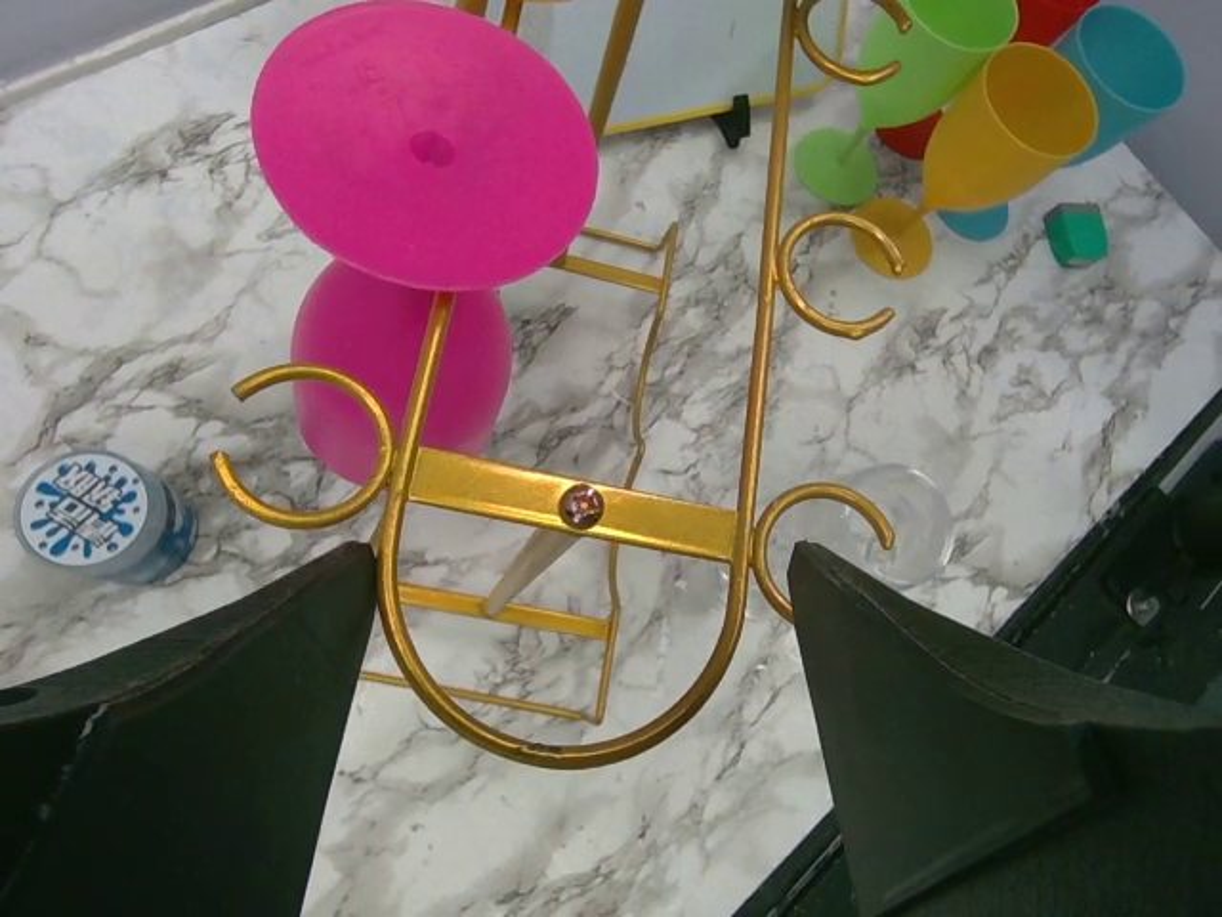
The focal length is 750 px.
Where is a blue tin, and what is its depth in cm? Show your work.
Position in the image: (86, 518)
Opposite edges: (92, 576), (122, 457)
Apparent span = sqrt((122 - 92)**2 + (576 - 457)**2) = 123 px
Physical span ~ 6.2 cm
Depth = focal length * physical span / apparent span = 750 * 6.2 / 123 = 37.8 cm
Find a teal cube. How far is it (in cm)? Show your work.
Position in the image: (1074, 234)
Opposite edges: (1068, 203), (1084, 264)
Apparent span = sqrt((1084 - 1068)**2 + (264 - 203)**2) = 63 px
Physical span ~ 5.6 cm
Depth = focal length * physical span / apparent span = 750 * 5.6 / 63 = 66.7 cm
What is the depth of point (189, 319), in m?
0.484
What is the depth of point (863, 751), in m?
0.107
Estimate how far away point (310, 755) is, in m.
0.116
